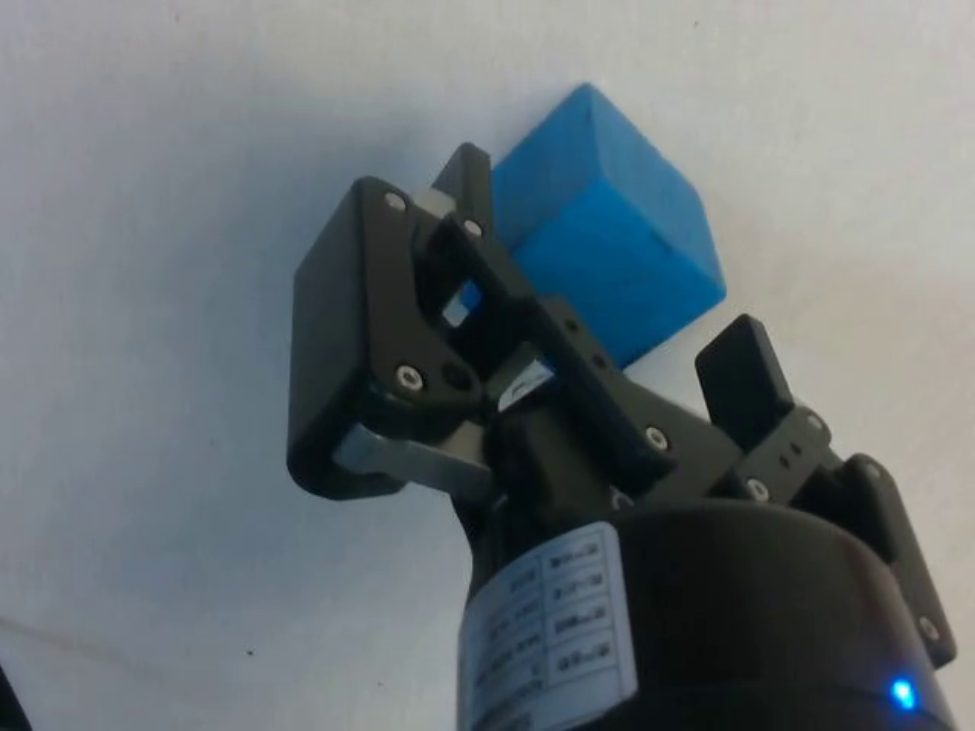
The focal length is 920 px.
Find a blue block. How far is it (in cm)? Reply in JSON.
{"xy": [600, 220], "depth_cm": 21.6}
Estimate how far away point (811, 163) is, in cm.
26.3
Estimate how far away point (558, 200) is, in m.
0.219
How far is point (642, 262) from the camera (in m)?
0.224
